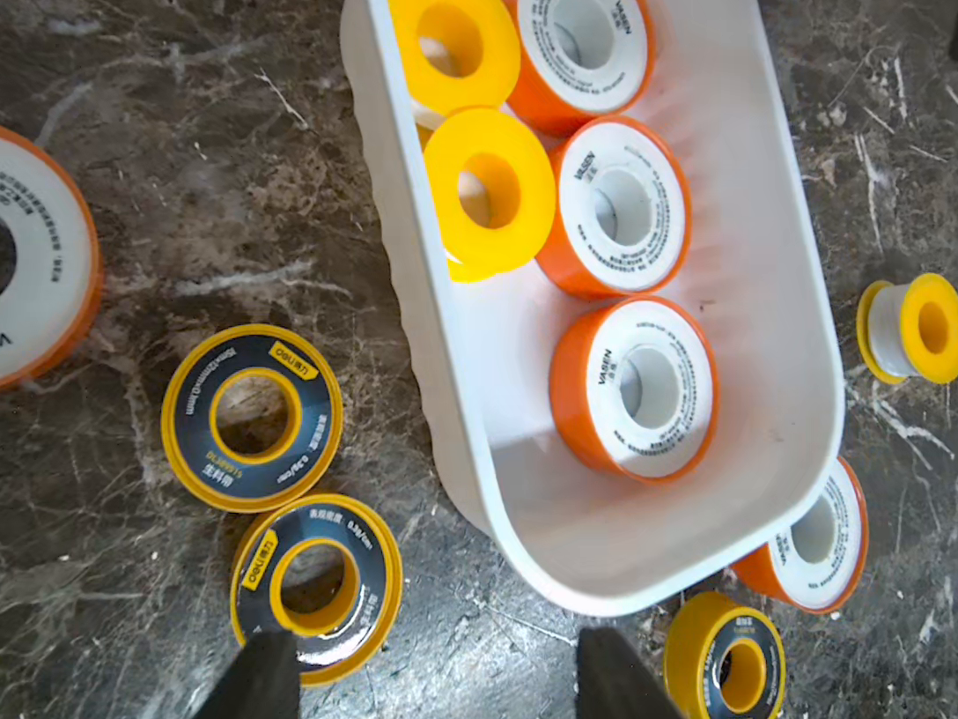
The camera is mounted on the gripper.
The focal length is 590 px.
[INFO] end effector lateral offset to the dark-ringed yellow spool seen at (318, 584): Left by 0.040 meters
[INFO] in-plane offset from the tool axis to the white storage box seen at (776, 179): Right by 0.132 meters and up by 0.031 meters
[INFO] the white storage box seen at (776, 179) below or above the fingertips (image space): Above
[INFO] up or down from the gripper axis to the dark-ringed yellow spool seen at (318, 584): Down
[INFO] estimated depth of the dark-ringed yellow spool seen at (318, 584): 0.210 meters
